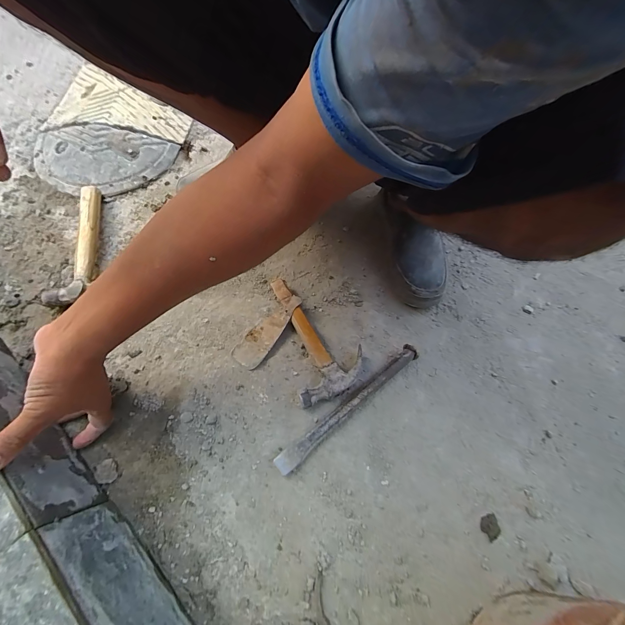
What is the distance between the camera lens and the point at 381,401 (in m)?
0.38

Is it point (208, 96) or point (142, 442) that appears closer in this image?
point (142, 442)

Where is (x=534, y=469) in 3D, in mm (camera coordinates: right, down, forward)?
(276, 196, 358)

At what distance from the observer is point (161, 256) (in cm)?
23.8

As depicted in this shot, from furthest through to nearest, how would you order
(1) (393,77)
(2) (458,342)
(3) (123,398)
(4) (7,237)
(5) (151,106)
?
(5) (151,106) → (4) (7,237) → (2) (458,342) → (3) (123,398) → (1) (393,77)

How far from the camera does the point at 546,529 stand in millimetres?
326

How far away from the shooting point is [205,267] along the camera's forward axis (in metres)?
0.24

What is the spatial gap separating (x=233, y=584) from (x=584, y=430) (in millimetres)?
491

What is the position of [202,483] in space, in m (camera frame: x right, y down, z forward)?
(-0.126, 0.196, 0.328)

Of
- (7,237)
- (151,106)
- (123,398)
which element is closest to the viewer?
(123,398)

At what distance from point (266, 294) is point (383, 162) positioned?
0.35 metres

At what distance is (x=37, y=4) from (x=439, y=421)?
1.936 ft

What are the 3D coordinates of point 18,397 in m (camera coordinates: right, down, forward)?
(-0.325, 0.094, 0.317)

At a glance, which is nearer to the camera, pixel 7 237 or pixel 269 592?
pixel 269 592

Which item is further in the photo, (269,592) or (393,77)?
(269,592)

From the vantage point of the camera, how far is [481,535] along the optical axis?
324 mm

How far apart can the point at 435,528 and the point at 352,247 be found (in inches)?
17.32

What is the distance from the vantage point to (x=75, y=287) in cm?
47.3

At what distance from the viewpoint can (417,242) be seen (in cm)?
48.4

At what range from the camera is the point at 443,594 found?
0.978 ft

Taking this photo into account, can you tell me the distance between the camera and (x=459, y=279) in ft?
1.74

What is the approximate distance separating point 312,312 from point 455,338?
9.12 inches

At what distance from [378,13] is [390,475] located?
393mm
